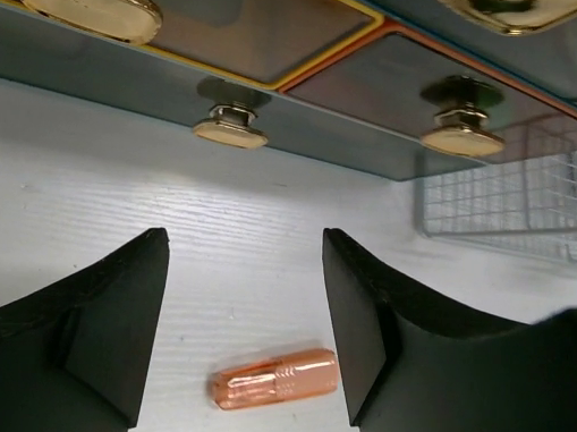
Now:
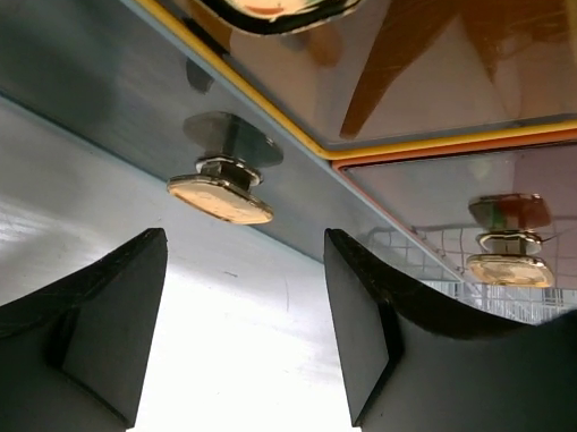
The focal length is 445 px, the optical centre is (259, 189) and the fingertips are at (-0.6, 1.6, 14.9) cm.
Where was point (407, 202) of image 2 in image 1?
[352, 102]
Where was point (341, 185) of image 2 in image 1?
[296, 103]
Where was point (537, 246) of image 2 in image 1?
[485, 120]
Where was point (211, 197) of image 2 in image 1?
[224, 134]
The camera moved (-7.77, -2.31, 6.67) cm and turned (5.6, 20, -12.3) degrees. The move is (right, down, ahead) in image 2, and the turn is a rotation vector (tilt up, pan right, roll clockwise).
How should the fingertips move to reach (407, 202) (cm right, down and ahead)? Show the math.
Same point in image 1: (352, 102)
Lens distortion: small
Without the rotation = (352, 102) rotated by (-5.6, -20, 12.3) degrees = (207, 152)
Disparity in x = 207 - 407 = -200 px
Pixels from centre = 207 - 259 = -52 px
Depth = (focal length * move right - pixels from centre * move ahead) / disparity = (445 * (-7.77) - (-52) * 6.67) / (-200) = (-3457.65 - (-346.84)) / (-200) = -3110.81 / (-200) = 15.6 cm
Right of the camera = (x - centre x) * depth / focal length = (407 - 259) * 15.6 / 445 = 5.2 cm
Down from the camera = (y - centre y) * depth / focal length = (202 - 189) * 15.6 / 445 = 0.5 cm
From the fingertips = (right, down, depth) - fingertips = (5.2, 0.5, 15.6) - (-0.6, 1.6, 14.9) = (5.8, -1.1, 0.7) cm
Is that point where the fingertips would close? no
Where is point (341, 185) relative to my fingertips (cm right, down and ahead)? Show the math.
Same point in image 1: (296, 103)
Lens distortion: small
Without the rotation = (296, 103) rotated by (-5.6, -20, 12.3) degrees = (153, 139)
Disparity in x = 153 - 341 = -188 px
Pixels from centre = 153 - 259 = -106 px
Depth = (focal length * move right - pixels from centre * move ahead) / disparity = (445 * (-7.77) - (-106) * 6.67) / (-188) = (-3457.65 - (-707.02)) / (-188) = -2750.63 / (-188) = 14.6 cm
Right of the camera = (x - centre x) * depth / focal length = (341 - 259) * 14.6 / 445 = 2.7 cm
Down from the camera = (y - centre y) * depth / focal length = (185 - 189) * 14.6 / 445 = -0.1 cm
From the fingertips = (right, down, depth) - fingertips = (2.7, -0.1, 14.6) - (-0.6, 1.6, 14.9) = (3.3, -1.7, -0.3) cm
Is that point where the fingertips would close? maybe
